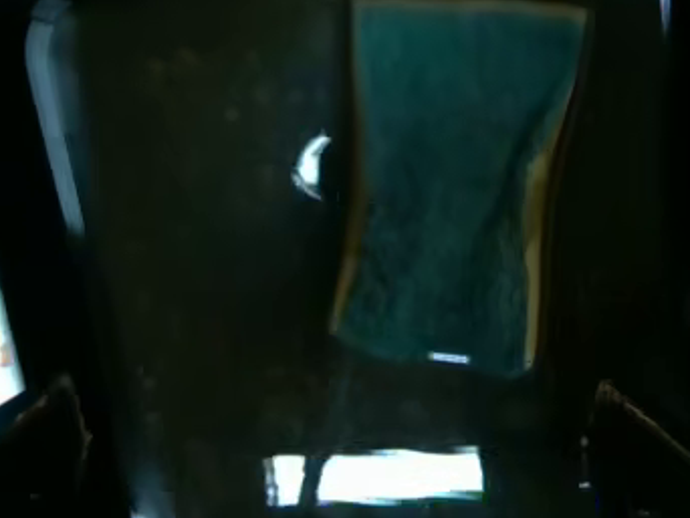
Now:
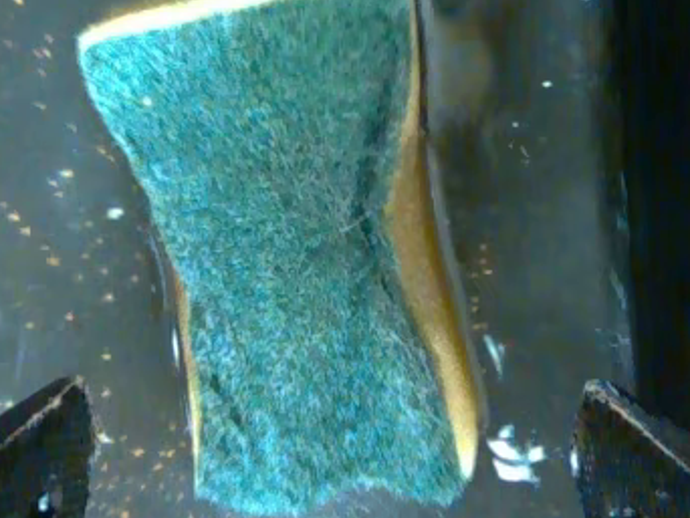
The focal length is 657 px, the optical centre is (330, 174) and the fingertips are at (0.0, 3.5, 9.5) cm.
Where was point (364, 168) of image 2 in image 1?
[522, 135]
